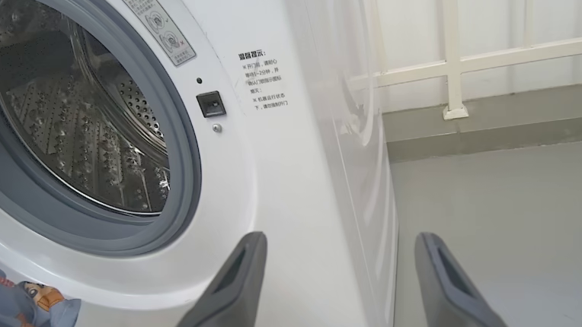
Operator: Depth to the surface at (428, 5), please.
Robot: 97.4 centimetres.
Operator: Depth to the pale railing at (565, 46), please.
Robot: 92.0 centimetres.
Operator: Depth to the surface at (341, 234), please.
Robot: 35.7 centimetres.
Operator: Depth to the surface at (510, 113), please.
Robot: 99.6 centimetres.
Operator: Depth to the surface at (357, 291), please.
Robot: 39.1 centimetres.
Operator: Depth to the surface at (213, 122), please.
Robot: 35.3 centimetres.
